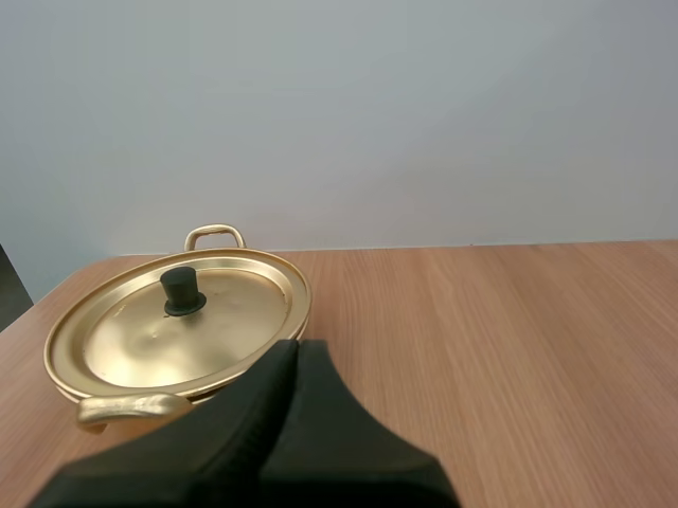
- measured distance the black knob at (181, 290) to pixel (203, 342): 1.5 in
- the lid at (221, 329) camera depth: 10.0 in
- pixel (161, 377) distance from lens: 8.8 in
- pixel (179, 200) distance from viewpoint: 19.0 in
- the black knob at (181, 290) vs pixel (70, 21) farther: Pixel (70, 21)
